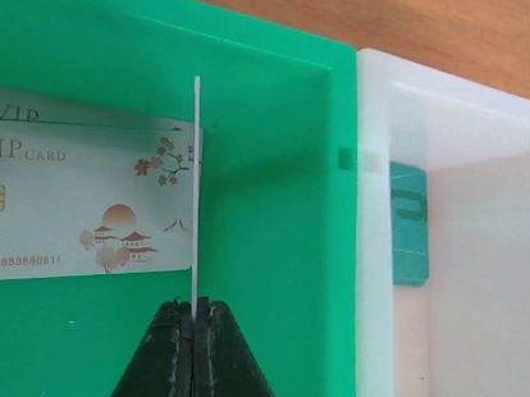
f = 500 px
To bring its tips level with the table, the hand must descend 10 centimetres.
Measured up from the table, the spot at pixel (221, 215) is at 2 centimetres.
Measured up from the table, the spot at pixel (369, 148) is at 8 centimetres.
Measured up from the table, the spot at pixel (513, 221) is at 5 centimetres.
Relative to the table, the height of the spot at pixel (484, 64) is 0 centimetres.
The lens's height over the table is 19 centimetres.
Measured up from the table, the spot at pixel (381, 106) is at 8 centimetres.
